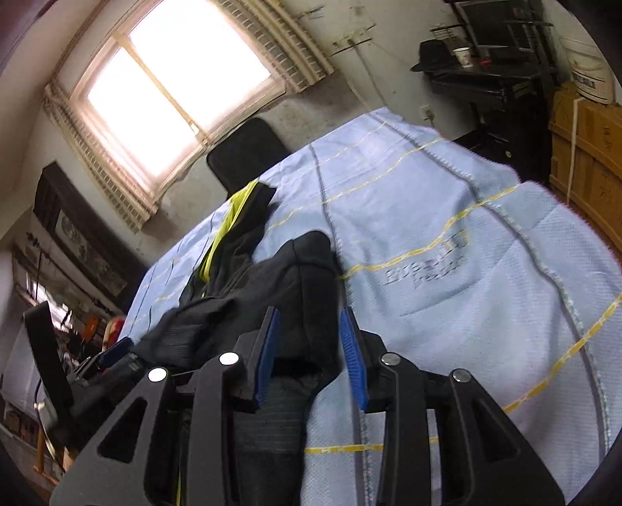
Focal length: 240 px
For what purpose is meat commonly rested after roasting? Meat is rested so that it retains more of its juices when it is carved.
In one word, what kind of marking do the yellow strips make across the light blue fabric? Lines
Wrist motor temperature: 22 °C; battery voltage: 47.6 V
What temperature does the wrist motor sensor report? The wrist motor temperature is 22 °C.
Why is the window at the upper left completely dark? It is not dark; it is bright.
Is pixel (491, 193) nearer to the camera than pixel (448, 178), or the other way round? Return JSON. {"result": "pixel (491, 193)"}
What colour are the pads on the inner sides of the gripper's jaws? The pads are blue.
